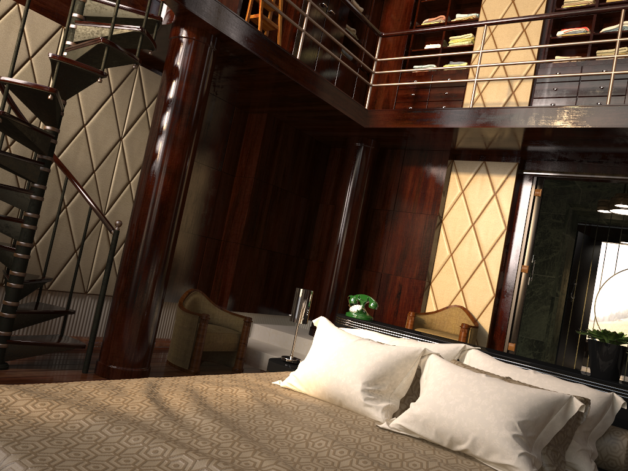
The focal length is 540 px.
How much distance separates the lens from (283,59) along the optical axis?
386 cm

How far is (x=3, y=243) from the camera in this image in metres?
3.31

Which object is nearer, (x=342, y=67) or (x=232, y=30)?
(x=232, y=30)

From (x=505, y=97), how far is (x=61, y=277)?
397cm

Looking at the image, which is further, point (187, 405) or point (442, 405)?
point (442, 405)

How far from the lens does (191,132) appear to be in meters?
3.40

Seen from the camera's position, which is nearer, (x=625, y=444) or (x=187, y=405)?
(x=187, y=405)

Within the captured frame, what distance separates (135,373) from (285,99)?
2.43m

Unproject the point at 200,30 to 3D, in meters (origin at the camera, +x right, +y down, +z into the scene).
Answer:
(-0.71, -1.27, 3.39)

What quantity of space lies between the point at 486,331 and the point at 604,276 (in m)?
2.14

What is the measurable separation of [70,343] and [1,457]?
2.32m

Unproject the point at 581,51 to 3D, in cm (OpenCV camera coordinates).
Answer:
(243, -167, 495)

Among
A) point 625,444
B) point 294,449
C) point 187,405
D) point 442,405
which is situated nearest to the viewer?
point 294,449

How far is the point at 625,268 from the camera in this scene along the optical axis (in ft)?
19.1

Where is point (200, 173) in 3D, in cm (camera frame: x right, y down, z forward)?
(-98, -54, 472)

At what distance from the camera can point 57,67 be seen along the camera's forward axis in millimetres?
2719

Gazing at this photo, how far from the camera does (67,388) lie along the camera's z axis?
1599mm

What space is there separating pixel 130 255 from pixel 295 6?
2.14 metres

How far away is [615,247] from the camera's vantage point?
5.90 metres

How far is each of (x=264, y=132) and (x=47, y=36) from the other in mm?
1942

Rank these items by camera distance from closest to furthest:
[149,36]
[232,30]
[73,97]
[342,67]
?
[149,36], [232,30], [73,97], [342,67]

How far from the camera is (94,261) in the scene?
158 inches

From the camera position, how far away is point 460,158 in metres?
5.08
